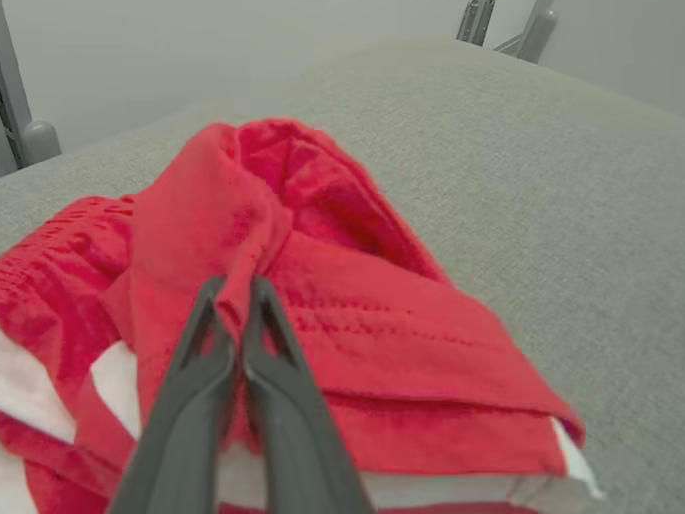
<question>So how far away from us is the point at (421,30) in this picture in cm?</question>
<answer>106.3 centimeters</answer>
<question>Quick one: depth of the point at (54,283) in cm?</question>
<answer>13.1 centimeters</answer>
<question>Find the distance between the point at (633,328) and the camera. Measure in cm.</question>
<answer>25.4 centimeters</answer>
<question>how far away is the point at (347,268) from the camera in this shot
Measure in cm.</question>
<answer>11.4 centimeters</answer>
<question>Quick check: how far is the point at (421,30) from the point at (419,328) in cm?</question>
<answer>108.0 centimeters</answer>
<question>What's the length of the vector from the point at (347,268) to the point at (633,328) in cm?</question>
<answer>19.6 centimeters</answer>
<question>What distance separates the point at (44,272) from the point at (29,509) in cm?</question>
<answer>6.7 centimeters</answer>
